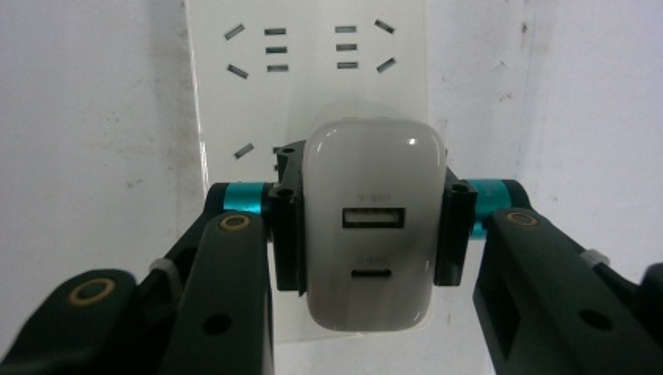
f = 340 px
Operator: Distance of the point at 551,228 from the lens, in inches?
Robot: Around 2.9 in
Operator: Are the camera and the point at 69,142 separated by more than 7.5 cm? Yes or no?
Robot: Yes
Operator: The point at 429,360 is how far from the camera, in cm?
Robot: Around 17.2 cm
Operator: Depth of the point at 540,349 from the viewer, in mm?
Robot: Around 54 mm
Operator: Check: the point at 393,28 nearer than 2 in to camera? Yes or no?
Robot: No
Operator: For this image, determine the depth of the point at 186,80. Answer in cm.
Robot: Around 14.9 cm
